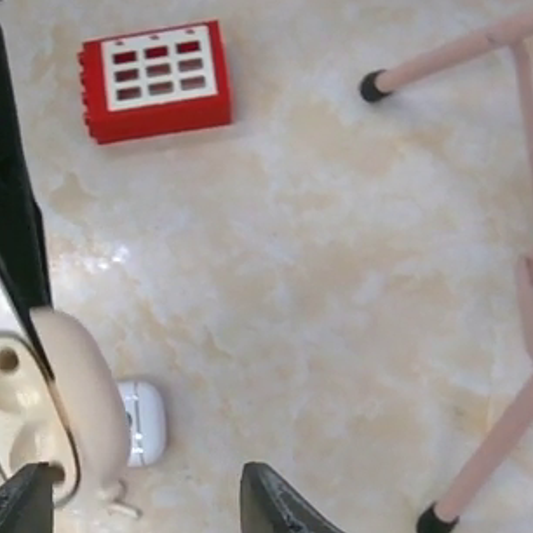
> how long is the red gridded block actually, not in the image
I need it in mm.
About 99 mm.
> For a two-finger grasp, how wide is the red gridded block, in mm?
Around 69 mm, I'd say.
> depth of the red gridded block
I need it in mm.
I'd say 509 mm.
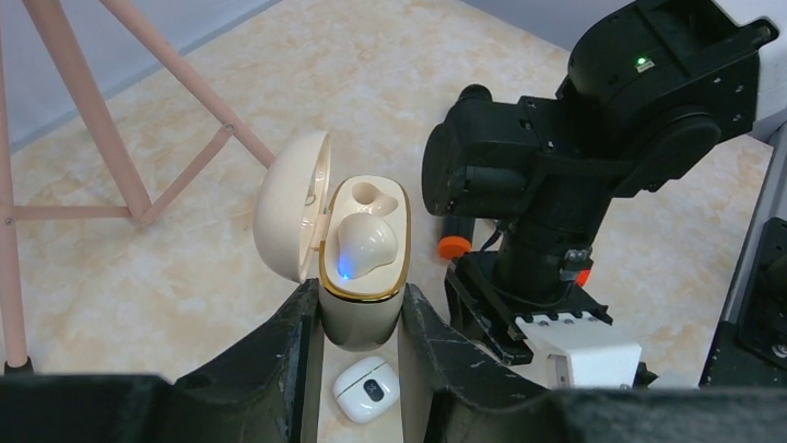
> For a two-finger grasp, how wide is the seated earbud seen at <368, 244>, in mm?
Around 14 mm, I'd say.
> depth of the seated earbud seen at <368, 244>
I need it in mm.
I'd say 112 mm.
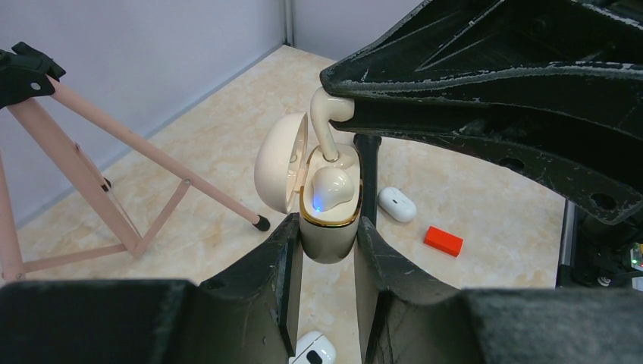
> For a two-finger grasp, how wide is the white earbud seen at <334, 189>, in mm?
Around 15 mm, I'd say.
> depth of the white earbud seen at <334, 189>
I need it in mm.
I'd say 113 mm.
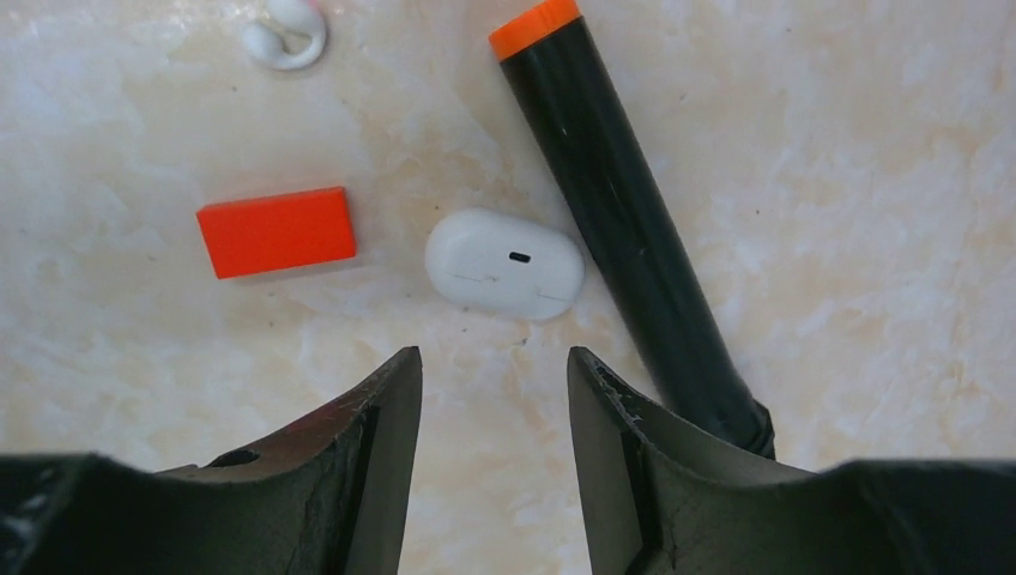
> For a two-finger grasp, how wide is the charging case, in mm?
Around 37 mm, I'd say.
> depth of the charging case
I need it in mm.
I'd say 199 mm.
